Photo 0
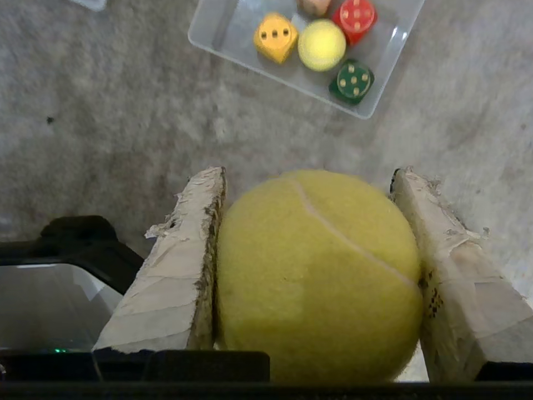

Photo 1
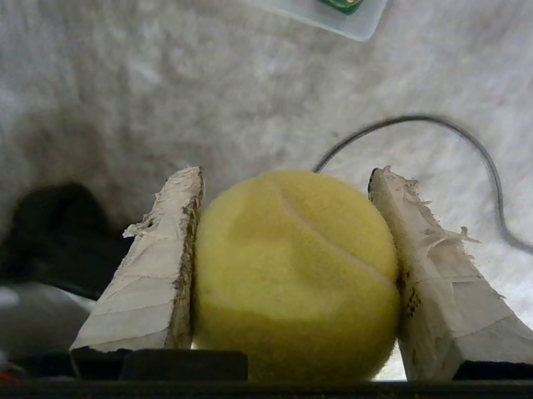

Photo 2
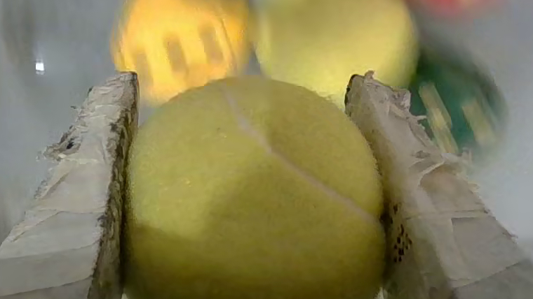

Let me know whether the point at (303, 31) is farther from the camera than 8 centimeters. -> yep
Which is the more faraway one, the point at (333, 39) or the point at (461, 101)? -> point at (461, 101)
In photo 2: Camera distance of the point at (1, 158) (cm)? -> 25.8
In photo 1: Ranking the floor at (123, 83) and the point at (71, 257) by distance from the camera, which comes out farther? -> floor at (123, 83)
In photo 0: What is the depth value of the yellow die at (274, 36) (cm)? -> 47.7
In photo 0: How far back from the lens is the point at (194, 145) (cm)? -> 56.3
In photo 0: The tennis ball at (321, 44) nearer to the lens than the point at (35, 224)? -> yep
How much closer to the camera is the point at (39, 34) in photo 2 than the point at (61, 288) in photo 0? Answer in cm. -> 13.8
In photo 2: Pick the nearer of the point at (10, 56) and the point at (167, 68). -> point at (167, 68)
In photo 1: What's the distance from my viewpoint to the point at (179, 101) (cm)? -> 46.4
